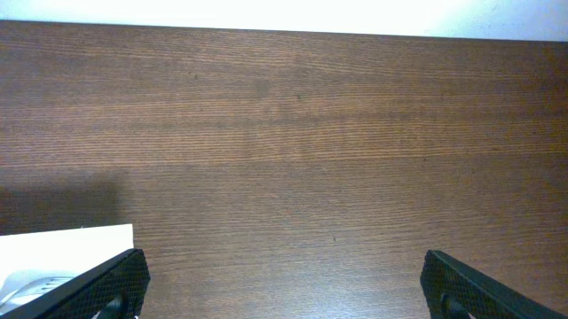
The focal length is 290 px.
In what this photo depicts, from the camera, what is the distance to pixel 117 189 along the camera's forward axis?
0.280m

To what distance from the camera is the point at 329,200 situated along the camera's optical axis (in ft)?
1.017

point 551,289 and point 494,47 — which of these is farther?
point 494,47

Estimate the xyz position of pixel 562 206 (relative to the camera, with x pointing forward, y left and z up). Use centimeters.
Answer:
(35.2, -34.6, -6.0)

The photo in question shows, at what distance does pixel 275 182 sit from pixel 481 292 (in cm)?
24.4

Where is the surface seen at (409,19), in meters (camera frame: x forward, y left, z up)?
(0.318, -0.143, 0.154)

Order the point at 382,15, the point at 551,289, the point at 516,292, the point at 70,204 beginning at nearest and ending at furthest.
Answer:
the point at 516,292 < the point at 70,204 < the point at 382,15 < the point at 551,289

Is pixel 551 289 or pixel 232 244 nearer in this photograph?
pixel 232 244

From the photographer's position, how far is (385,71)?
1.124 feet

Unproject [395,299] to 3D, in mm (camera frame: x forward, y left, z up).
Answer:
(305, -122, -150)

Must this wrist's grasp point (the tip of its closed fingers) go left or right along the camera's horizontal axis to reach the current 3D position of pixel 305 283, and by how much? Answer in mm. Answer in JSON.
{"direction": "right", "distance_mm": 25}

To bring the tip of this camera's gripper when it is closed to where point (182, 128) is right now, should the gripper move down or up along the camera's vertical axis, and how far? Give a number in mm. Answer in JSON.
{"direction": "up", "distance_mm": 66}

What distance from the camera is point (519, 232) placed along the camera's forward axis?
33.9cm

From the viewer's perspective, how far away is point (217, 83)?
310mm

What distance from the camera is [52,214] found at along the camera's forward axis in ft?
0.881

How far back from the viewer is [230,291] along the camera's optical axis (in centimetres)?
28.2

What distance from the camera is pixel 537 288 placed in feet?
1.086

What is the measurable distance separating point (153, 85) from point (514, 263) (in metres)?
0.452

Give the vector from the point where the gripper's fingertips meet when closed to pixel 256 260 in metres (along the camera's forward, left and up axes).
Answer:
(0.195, 0.025, -0.068)

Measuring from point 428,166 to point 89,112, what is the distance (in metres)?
0.371

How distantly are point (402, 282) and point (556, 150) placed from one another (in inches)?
10.58

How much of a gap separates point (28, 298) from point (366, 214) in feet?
1.069

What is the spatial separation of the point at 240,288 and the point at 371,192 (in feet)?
0.560

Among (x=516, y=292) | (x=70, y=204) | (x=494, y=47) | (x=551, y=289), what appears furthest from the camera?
(x=494, y=47)

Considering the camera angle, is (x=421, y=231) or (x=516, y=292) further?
(x=421, y=231)

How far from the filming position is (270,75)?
1.051 feet

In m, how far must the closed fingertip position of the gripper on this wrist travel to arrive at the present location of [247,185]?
0.208
